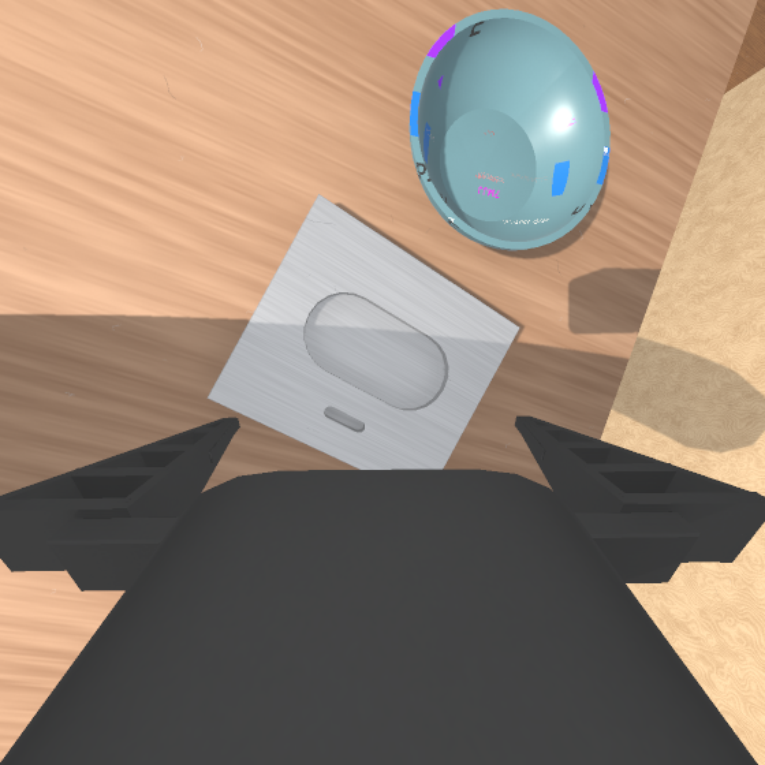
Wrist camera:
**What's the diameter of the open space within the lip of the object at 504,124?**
4 inches

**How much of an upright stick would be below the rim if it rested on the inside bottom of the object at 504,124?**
1 inch

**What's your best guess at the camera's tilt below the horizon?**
78°

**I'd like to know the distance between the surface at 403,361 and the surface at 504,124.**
5 inches

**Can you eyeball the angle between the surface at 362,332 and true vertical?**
90°

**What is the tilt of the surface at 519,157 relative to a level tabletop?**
0°

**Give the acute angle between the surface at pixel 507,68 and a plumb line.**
44°

